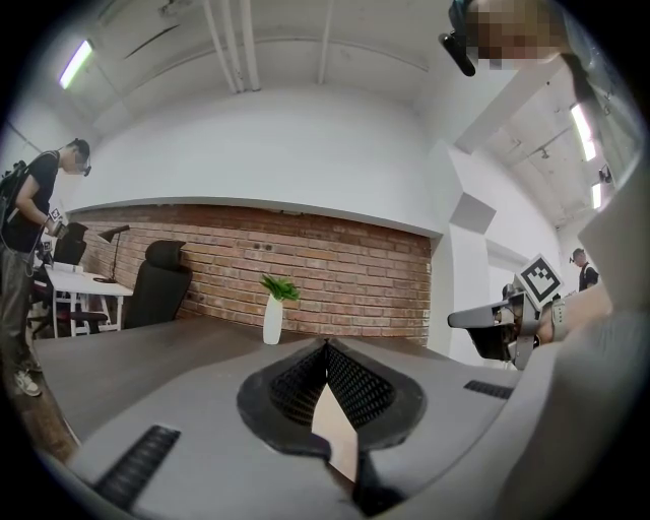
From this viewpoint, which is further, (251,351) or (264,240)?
(264,240)

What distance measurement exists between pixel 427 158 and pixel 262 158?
130.4 cm

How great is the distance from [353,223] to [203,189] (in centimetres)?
99.8

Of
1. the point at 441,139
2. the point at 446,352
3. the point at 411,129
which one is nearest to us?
the point at 446,352

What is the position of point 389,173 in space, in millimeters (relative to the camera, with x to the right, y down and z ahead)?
(438, -601, 934)

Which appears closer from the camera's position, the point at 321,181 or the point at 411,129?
the point at 321,181

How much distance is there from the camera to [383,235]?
97.9 cm

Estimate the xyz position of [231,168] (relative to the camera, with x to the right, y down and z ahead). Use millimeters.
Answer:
(-616, -598, 814)

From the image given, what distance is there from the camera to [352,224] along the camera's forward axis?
3.178ft

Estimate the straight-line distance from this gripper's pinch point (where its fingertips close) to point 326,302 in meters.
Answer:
0.767

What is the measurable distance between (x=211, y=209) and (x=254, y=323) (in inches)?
31.89

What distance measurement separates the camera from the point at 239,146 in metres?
0.855

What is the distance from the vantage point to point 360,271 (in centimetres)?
91.2

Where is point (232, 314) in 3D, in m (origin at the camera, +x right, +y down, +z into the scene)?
(-0.543, 0.315, 0.779)

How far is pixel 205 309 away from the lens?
76.2 cm

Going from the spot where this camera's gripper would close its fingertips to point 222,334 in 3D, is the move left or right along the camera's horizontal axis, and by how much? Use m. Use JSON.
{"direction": "left", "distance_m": 0.457}

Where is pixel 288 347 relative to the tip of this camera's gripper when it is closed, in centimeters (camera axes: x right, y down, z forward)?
(-15.9, 30.6, 45.7)

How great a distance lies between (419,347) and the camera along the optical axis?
0.646 meters

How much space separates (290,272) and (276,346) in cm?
41.7

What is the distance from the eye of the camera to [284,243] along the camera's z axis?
2.941ft

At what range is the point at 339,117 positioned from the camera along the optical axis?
39.93 inches

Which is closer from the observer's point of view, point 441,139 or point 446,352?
point 446,352

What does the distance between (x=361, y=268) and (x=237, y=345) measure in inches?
29.41

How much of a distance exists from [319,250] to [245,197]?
534 millimetres

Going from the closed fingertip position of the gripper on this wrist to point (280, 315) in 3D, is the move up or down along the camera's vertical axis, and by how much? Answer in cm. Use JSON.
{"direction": "down", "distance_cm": 18.0}

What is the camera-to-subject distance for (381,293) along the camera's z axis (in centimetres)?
89.9

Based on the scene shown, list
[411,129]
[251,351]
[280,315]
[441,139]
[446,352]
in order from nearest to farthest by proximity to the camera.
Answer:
[251,351], [280,315], [446,352], [441,139], [411,129]
